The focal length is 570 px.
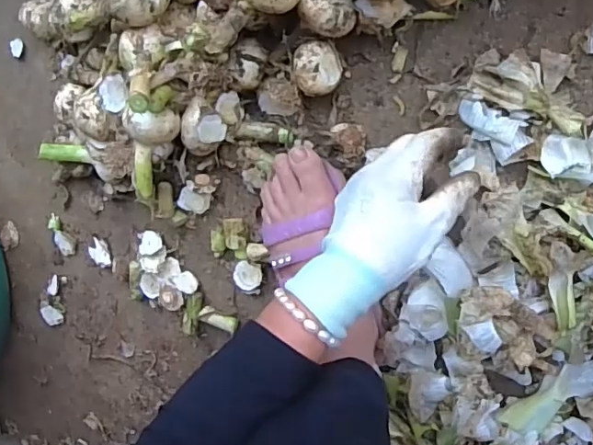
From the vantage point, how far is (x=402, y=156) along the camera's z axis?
371 millimetres

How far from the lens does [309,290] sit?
1.179ft

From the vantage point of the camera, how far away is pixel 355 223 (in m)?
0.371

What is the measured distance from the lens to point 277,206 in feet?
1.764

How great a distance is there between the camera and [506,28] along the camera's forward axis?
1.558 feet

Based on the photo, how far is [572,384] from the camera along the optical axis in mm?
512

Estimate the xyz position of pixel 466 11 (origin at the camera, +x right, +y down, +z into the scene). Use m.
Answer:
(0.156, -0.197, 0.485)

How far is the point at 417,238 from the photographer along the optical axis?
35.9 centimetres

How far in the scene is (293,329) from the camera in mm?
353

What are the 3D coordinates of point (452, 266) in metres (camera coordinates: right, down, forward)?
(0.141, 0.042, 0.506)

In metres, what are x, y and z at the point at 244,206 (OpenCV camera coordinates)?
(-0.057, -0.017, 0.615)

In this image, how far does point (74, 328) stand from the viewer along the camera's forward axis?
76.1cm
